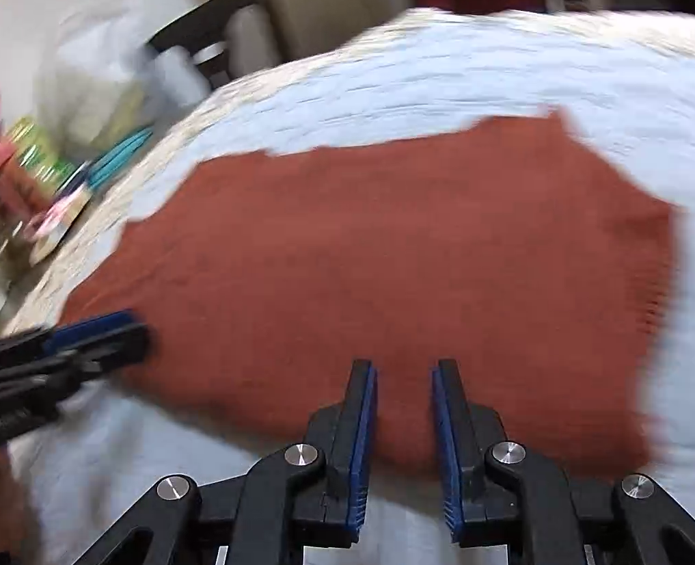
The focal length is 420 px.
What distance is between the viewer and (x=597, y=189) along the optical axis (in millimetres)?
140

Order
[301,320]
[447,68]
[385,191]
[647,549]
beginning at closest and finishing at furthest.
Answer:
[647,549] < [301,320] < [385,191] < [447,68]

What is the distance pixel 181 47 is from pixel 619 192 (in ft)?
3.148

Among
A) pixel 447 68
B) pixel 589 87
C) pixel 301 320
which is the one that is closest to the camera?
pixel 301 320

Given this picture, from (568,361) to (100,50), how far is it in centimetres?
97.1

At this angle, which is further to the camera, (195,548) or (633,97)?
(633,97)

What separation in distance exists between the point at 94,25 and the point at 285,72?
53.9cm

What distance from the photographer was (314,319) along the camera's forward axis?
15.8 cm

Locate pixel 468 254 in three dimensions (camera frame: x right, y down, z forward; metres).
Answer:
(0.043, -0.010, 0.145)

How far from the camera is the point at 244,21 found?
2.467 ft

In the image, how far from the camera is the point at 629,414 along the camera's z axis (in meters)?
0.093

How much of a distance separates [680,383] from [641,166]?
12.1cm

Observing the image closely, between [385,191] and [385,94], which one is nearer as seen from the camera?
[385,191]

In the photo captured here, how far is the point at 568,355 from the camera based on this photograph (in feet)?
0.353

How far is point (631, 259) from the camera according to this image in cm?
11.5

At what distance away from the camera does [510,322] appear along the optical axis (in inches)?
4.78

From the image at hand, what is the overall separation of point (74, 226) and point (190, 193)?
0.369 m

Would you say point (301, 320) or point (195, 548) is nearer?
point (195, 548)

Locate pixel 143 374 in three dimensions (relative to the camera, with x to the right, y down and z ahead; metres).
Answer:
(-0.106, 0.047, 0.196)

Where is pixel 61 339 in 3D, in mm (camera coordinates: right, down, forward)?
(-161, 32, 195)

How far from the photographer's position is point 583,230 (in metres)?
0.129

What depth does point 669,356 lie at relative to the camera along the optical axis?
0.110 metres
